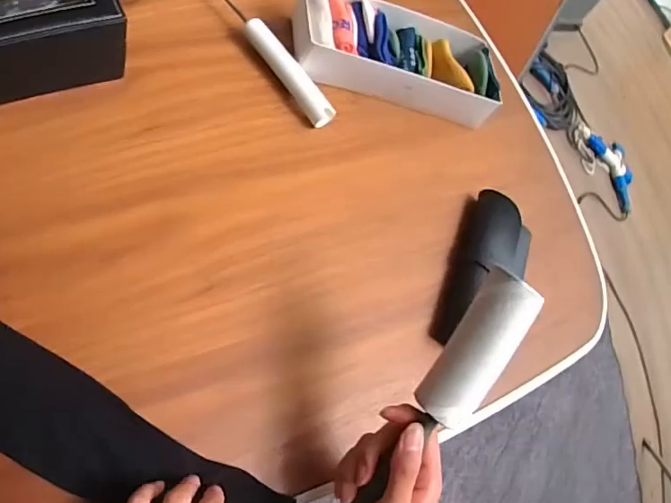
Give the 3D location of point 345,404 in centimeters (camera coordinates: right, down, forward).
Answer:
(1.4, 12.3, 45.3)

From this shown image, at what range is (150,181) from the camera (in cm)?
43.7

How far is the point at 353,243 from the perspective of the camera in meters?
0.508

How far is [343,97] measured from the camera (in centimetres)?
56.1

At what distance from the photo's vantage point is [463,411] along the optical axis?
1.132 ft

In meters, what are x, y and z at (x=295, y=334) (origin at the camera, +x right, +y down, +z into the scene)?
(-0.032, 0.067, 0.453)

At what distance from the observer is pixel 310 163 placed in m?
0.518

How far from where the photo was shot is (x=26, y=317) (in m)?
0.360

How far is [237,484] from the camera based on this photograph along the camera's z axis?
39.0 centimetres

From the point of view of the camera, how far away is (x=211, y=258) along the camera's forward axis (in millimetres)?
443

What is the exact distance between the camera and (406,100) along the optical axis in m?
0.561
